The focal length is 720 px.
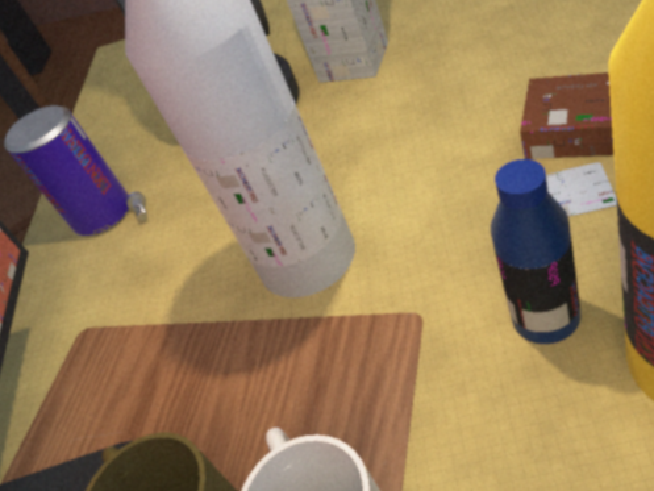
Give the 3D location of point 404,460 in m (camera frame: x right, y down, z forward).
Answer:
(0.051, 0.140, 0.473)

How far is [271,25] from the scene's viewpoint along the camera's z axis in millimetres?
952

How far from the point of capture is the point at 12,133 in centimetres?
69.3

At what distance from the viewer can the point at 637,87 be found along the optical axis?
287mm

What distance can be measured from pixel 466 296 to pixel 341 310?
0.101 meters

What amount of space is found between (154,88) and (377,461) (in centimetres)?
28.3

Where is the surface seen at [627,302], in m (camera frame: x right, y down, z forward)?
(0.174, 0.033, 0.406)

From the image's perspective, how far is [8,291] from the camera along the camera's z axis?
57.8 cm

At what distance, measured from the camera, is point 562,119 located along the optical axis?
0.597m

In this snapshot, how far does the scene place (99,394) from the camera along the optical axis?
60.2 centimetres

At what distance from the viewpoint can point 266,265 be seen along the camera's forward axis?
0.580 meters

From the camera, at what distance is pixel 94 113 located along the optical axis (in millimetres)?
935

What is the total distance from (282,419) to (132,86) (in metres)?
0.587

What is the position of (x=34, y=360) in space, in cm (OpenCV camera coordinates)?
(-25.4, 9.9, 65.5)

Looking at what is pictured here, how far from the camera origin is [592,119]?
585 millimetres
